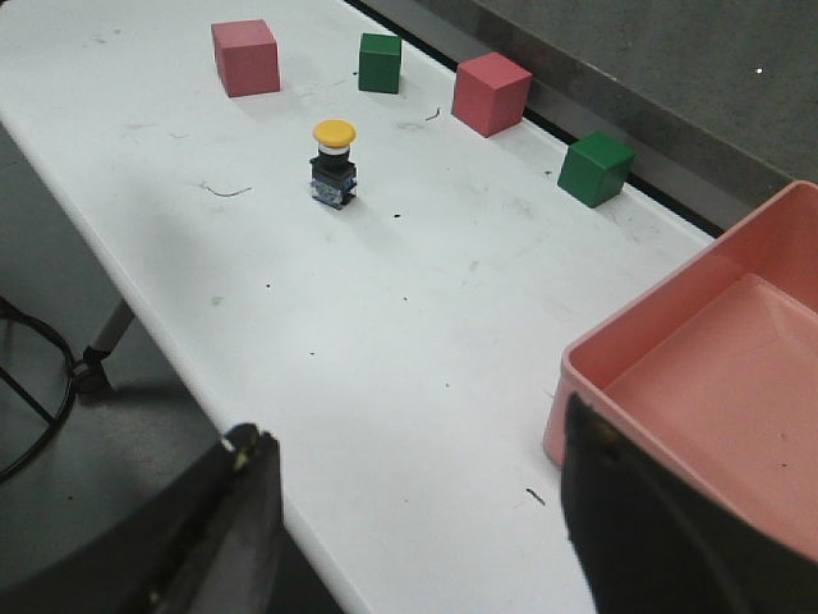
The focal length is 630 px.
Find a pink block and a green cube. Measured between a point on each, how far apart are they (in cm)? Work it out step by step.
Pink block: at (246, 45), depth ≈ 68.4 cm
Green cube: at (597, 163), depth ≈ 60.9 cm
Offset in the image plane ≈ 38.4 cm
Depth offset = 68.4 - 60.9 = 7.5 cm
Distance = √(offset in the image plane² + depth offset²) = √(38.4² + 7.5²) = 39.1 cm
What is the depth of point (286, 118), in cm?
70.3
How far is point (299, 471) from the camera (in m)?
0.42
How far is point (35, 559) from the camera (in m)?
1.06
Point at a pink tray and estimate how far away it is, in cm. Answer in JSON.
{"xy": [703, 370], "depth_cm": 50.4}
